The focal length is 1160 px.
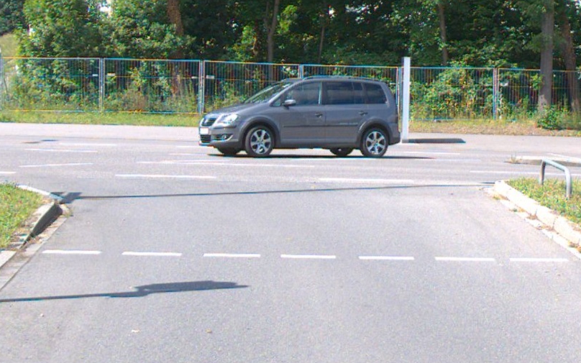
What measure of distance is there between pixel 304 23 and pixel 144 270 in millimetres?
39681

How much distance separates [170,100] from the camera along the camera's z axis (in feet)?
143

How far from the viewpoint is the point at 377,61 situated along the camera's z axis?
143 feet

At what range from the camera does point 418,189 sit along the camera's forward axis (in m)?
16.1

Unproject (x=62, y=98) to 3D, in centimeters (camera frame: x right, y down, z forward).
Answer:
(-824, -288, 4283)

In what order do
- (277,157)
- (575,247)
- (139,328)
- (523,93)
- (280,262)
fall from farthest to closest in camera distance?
(523,93) > (277,157) > (575,247) > (280,262) > (139,328)

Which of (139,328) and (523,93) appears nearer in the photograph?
(139,328)

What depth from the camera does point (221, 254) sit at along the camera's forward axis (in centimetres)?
1040

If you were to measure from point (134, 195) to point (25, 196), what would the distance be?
1954 millimetres

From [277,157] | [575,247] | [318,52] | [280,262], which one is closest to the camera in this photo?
[280,262]

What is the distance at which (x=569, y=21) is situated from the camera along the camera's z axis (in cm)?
4321

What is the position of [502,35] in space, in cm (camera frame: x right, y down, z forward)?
(792, -518, 4279)

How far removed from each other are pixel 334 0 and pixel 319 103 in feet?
67.1

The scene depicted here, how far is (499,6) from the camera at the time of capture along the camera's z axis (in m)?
44.6

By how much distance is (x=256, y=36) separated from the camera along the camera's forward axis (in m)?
49.4

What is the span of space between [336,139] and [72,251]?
47.1 feet

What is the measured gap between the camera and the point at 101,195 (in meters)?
15.0

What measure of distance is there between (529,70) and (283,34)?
1038 cm

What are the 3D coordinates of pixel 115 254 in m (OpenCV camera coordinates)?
(-1.52, 0.60, 10.33)

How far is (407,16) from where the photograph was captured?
4342cm

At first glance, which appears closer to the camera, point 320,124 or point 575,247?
point 575,247

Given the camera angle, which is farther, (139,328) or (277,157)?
(277,157)

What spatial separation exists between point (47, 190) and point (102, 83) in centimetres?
2834
